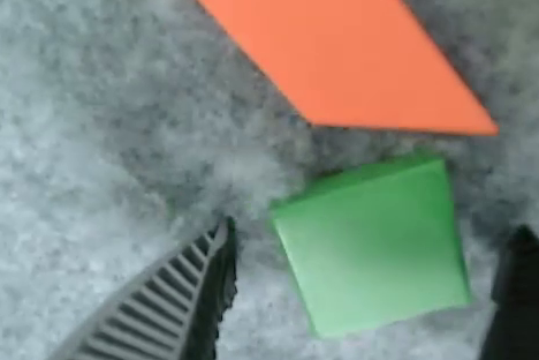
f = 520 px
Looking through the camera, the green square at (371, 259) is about 0.10m away.
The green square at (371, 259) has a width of 0.03m.
